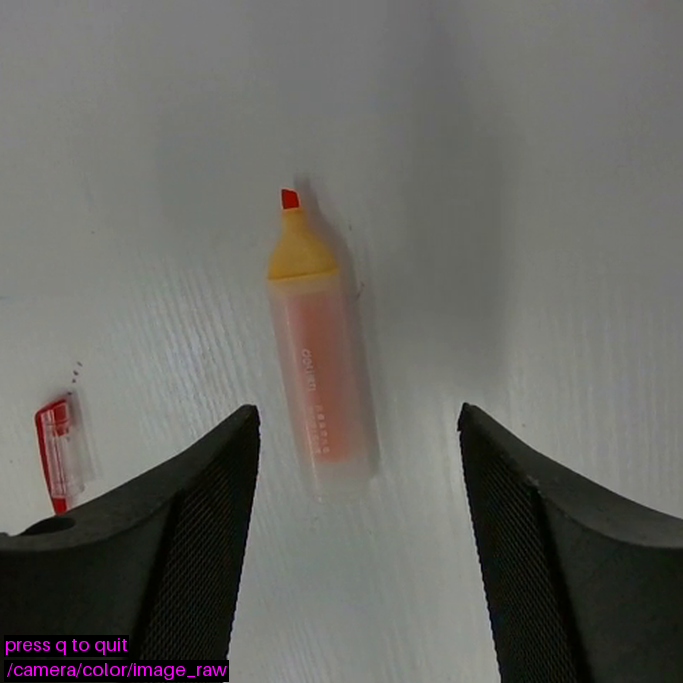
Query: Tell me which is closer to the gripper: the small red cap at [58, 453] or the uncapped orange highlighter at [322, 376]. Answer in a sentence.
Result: Between the small red cap at [58, 453] and the uncapped orange highlighter at [322, 376], the end effector is closest to the uncapped orange highlighter.
